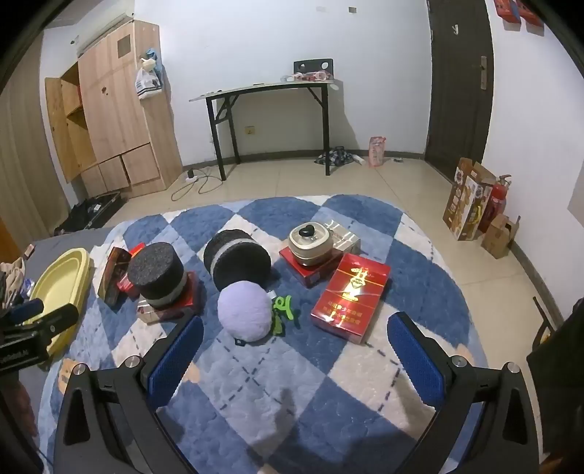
Tell me which of the spot at (407, 152) and the spot at (474, 339) sits nearer to the lens.
the spot at (474, 339)
Tell me which of the spot at (349, 297) and the spot at (340, 144) sits nearer to the lens.
the spot at (349, 297)
Tell me which of the spot at (114, 171) and the spot at (256, 363) sits nearer to the lens.
the spot at (256, 363)
At what distance from the camera does the spot at (164, 298) appear? Round it.
roughly 23 centimetres
Please give distance of the spot at (114, 171) from the spot at (164, 298). Round it.
roughly 210 centimetres
